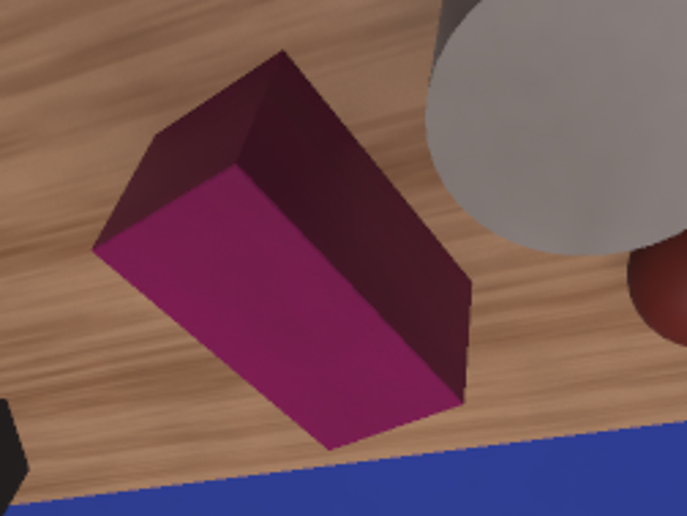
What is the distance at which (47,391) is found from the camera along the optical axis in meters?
0.319

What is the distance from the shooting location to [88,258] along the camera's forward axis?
0.267 m

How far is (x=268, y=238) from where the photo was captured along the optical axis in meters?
0.183

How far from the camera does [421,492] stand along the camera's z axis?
331 millimetres

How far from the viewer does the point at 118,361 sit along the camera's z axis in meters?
0.300

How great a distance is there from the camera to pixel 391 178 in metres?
0.227

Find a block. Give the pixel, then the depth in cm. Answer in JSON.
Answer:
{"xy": [295, 260], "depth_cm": 18.6}

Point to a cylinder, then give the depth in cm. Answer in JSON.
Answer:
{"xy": [598, 58], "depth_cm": 13.9}

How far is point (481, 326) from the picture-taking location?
0.259 metres

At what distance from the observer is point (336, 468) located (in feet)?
1.074

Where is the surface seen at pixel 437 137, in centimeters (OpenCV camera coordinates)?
(1.8, -2.2, 15.5)
